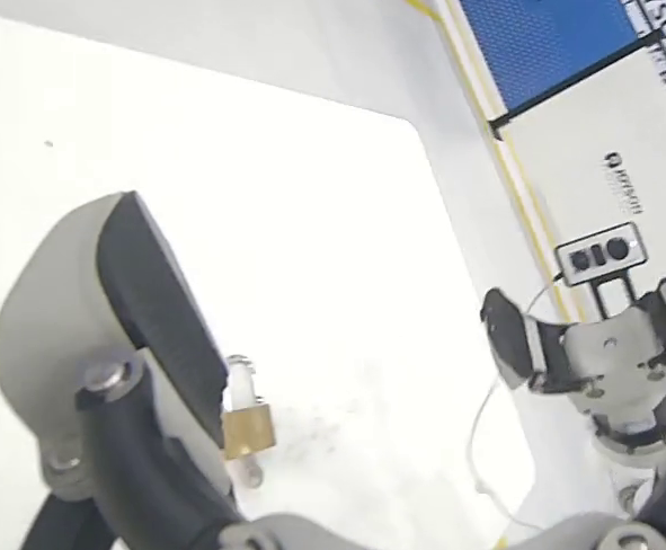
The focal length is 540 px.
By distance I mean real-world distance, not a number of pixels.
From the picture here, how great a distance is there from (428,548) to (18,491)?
1.284 ft

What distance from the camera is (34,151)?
399 mm

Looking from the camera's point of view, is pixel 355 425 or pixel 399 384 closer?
pixel 355 425

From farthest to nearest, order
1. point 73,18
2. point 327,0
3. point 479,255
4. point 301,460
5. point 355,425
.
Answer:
point 479,255
point 327,0
point 73,18
point 355,425
point 301,460

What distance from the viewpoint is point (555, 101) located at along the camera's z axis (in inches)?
119.93

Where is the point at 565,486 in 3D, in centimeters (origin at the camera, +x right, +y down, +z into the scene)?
(103.0, 96.1, 235.2)

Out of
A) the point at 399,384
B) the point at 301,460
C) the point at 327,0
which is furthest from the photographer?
the point at 327,0

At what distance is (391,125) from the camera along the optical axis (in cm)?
79.5

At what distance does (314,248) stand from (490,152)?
2.804 metres

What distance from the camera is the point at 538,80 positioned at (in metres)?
3.086

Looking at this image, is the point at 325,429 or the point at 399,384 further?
the point at 399,384

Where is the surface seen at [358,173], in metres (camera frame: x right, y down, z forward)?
(0.032, -0.130, 0.688)

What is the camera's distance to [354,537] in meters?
0.503

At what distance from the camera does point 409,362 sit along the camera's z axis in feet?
2.113

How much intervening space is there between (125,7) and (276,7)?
0.653 meters

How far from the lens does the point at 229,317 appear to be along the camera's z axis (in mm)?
475

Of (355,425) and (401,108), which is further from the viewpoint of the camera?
(401,108)

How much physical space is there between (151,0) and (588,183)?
8.225 feet

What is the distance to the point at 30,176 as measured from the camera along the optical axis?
394mm

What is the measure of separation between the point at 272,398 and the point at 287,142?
0.275 metres

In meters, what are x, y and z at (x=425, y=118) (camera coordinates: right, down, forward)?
(0.445, -0.770, 2.588)

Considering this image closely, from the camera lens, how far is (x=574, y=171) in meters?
3.032

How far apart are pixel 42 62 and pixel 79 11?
3.617ft
